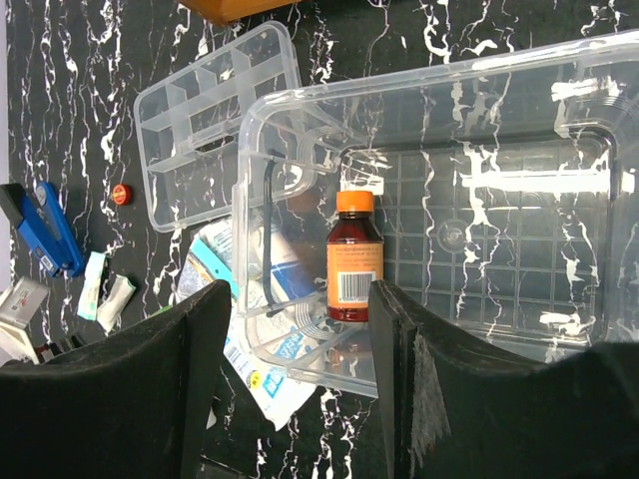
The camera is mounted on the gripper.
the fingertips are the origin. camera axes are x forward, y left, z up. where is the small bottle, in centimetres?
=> (14.0, -3.4, 1.6)
